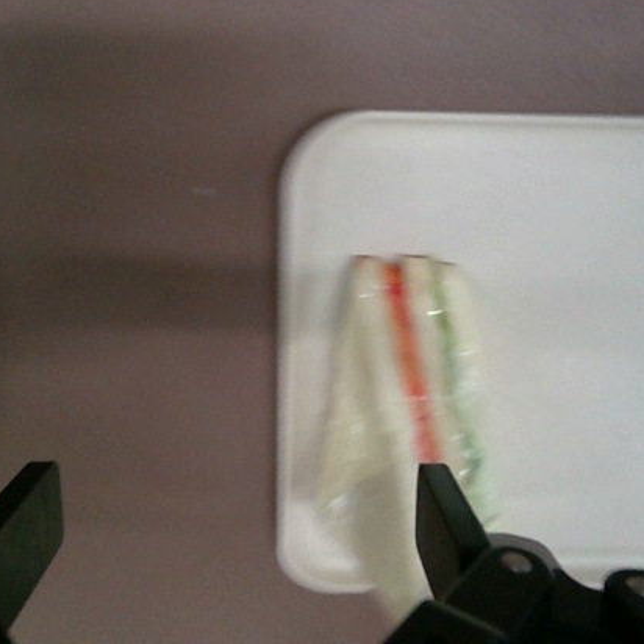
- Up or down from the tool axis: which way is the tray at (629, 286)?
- Up.
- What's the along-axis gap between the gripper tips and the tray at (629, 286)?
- Approx. 12.6 centimetres.
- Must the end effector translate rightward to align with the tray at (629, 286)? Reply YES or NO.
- YES.
